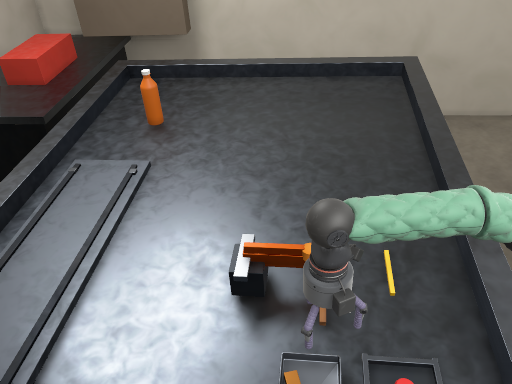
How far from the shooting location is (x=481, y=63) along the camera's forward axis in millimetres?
3692

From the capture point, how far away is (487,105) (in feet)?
12.764

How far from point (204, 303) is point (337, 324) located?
0.388m

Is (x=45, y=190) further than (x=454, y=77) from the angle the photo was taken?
No

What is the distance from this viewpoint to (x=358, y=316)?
826 mm

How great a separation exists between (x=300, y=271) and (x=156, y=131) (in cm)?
114.6

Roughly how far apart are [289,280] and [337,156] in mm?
736

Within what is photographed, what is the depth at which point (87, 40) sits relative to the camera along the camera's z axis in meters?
3.797

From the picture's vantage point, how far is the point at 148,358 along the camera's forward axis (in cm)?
123.2

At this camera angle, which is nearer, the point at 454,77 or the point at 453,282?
the point at 453,282

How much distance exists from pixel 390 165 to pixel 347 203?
4.108 feet

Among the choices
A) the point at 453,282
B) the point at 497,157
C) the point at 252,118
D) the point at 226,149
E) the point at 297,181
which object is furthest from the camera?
the point at 497,157

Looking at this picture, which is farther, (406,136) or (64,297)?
(406,136)

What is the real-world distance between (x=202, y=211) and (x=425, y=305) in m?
0.829

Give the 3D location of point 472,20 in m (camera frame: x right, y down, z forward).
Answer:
(1.631, -1.292, 3.512)

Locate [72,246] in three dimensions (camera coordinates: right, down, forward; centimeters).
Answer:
(-61.6, 18.3, 156.5)

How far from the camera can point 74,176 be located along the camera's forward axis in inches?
75.40

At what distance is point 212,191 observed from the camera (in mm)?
1825

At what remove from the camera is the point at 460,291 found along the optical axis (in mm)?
1353

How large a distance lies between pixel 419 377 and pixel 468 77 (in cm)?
325.3

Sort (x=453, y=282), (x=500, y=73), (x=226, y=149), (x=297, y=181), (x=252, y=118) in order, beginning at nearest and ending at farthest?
(x=453, y=282), (x=297, y=181), (x=226, y=149), (x=252, y=118), (x=500, y=73)

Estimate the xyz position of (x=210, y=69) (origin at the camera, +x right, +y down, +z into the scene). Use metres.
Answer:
(-0.266, -0.717, 2.727)

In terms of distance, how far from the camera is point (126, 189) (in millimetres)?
1818
